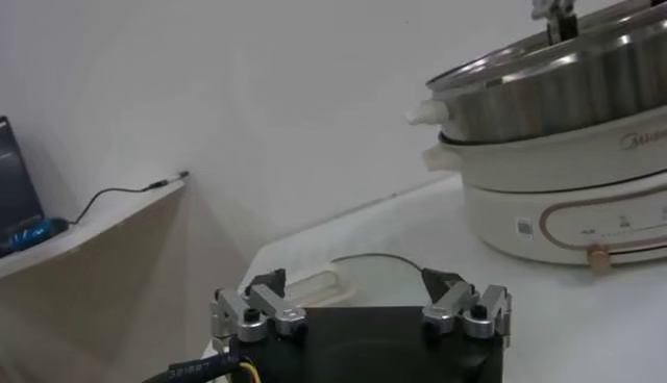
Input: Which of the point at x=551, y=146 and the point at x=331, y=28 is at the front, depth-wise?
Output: the point at x=551, y=146
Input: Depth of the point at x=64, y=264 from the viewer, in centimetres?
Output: 86.2 cm
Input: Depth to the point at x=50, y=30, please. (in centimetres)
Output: 70.0 cm
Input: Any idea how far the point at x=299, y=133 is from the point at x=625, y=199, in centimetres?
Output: 56.4 cm
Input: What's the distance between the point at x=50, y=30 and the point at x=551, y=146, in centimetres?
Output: 92.6 cm
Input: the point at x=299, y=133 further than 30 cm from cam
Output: yes
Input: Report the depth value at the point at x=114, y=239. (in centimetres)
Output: 83.2 cm
